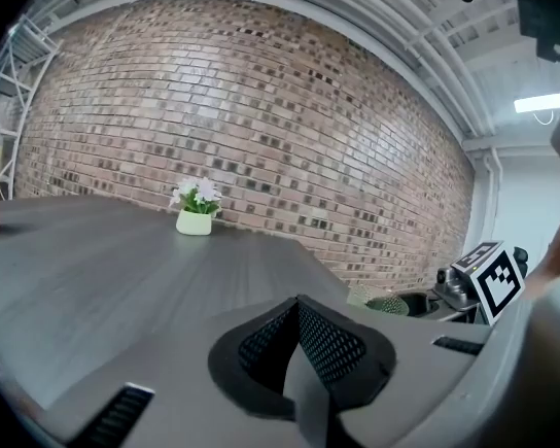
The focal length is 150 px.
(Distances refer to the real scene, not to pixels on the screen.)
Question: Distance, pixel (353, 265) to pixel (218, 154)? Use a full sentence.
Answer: The distance separating pixel (353, 265) and pixel (218, 154) is roughly 107.7 cm.

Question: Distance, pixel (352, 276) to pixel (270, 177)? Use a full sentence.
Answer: The distance separating pixel (352, 276) and pixel (270, 177) is roughly 87.8 cm.

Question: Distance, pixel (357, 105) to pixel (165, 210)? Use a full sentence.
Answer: The distance separating pixel (357, 105) and pixel (165, 210) is roughly 131.3 cm.

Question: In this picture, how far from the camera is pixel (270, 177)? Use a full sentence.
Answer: Looking through the camera, pixel (270, 177) is about 78.6 cm away.

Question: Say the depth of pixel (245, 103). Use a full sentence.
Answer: Measured from the camera, pixel (245, 103) is 68.4 cm away.

